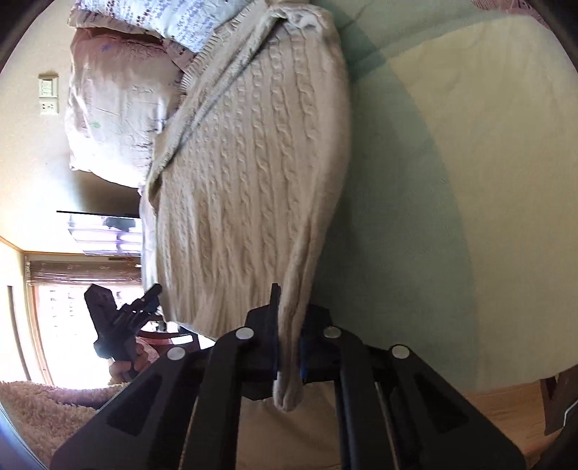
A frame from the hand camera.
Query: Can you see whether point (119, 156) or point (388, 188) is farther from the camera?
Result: point (119, 156)
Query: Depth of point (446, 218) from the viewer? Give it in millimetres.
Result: 98
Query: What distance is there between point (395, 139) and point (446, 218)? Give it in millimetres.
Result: 56
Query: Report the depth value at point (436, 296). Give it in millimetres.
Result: 102
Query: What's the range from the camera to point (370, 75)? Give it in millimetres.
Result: 118
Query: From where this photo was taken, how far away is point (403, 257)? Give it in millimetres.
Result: 117
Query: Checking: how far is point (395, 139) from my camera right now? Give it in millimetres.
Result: 115
